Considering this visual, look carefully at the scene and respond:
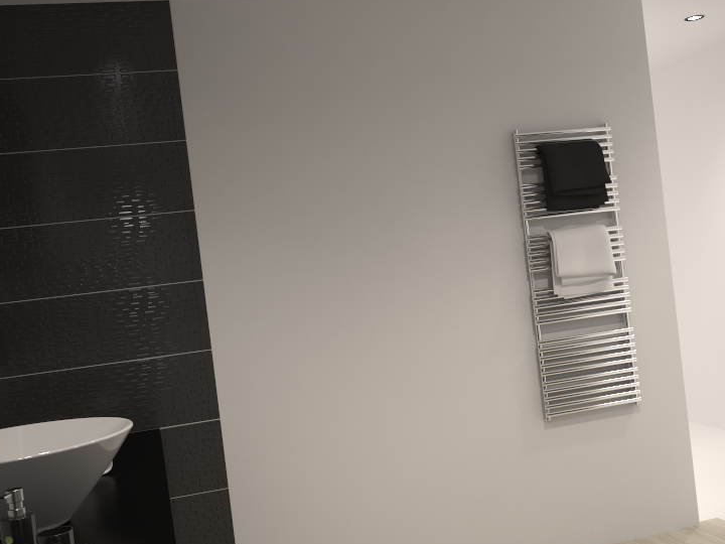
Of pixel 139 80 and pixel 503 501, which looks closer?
pixel 139 80

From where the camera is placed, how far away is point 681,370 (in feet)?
13.5

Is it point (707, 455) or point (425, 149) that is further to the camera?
point (707, 455)

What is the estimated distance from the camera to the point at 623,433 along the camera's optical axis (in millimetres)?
4029

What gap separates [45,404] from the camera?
11.3 ft

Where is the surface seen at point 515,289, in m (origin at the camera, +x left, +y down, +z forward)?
(-0.67, 0.08, 3.91)

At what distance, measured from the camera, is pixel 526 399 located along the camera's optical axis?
12.9ft

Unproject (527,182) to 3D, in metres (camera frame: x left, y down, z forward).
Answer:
(-0.73, -0.40, 3.94)

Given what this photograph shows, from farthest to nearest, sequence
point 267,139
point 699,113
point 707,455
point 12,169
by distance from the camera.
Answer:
point 699,113 → point 707,455 → point 267,139 → point 12,169

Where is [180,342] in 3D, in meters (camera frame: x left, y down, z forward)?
(0.72, 0.28, 3.56)

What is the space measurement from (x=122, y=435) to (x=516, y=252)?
221 cm

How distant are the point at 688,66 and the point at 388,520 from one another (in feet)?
12.6

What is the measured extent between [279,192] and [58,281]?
922 millimetres

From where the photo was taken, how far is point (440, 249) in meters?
3.84

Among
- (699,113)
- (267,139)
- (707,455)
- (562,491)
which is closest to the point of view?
(267,139)

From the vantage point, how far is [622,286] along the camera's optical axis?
3994 mm

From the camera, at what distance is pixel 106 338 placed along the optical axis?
3.50 m

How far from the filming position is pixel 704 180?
587 cm

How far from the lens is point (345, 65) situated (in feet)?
12.3

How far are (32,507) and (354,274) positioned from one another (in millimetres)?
1906

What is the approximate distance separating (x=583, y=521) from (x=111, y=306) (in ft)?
7.39

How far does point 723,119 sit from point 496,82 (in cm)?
241
